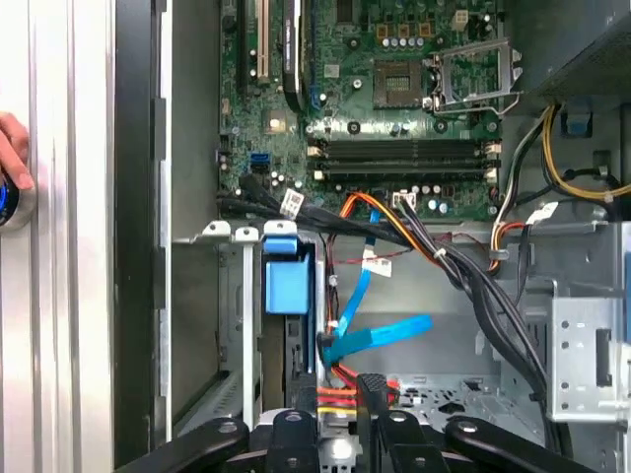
- farther one between point (46,138) and point (268,382): point (46,138)
- point (109,316) depth (from camera): 37.8 cm
- point (340,18) distance from viewpoint: 34.5 cm
- 3D dist point (268,382) to point (109,316): 24.1 cm
